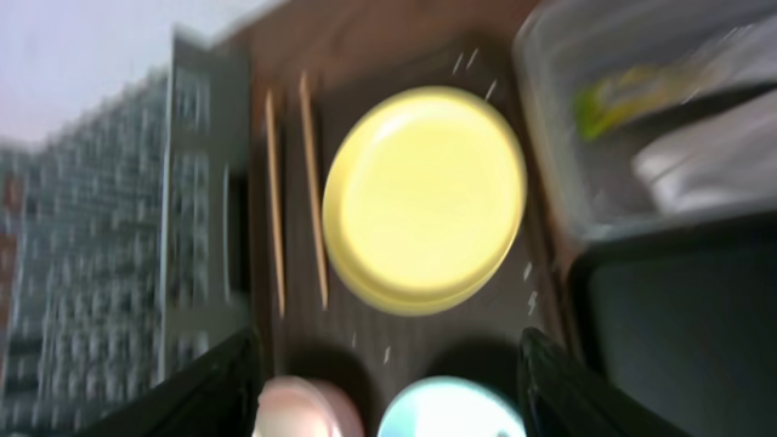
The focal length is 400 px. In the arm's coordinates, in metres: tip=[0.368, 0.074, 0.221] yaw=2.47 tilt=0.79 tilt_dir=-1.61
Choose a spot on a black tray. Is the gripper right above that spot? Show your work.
Black tray: pixel (673, 290)
Going straight down, the gripper lands at: (546, 315)
Offset right in the picture: about 0.078 m
Offset up in the picture: about 0.017 m
Picture right, in the arm's axes = (cos(yaw), sin(yaw)) = (cos(2.47), sin(2.47)) = (-0.783, 0.622)
Picture up, in the arm's axes = (-sin(yaw), cos(yaw)) = (-0.622, -0.783)
Move = offset right * picture right + offset up * picture up = 0.078 * (-0.783, 0.622) + 0.017 * (-0.622, -0.783) = (-0.072, 0.035) m
Target = tip + move = (0.368, 0.074) + (-0.072, 0.035) = (0.296, 0.109) m
Length of the move = sqrt((-0.072)^2 + 0.035^2) = 0.080 m
Lined up (within 0.02 m)? 0.080 >= 0.02, so no
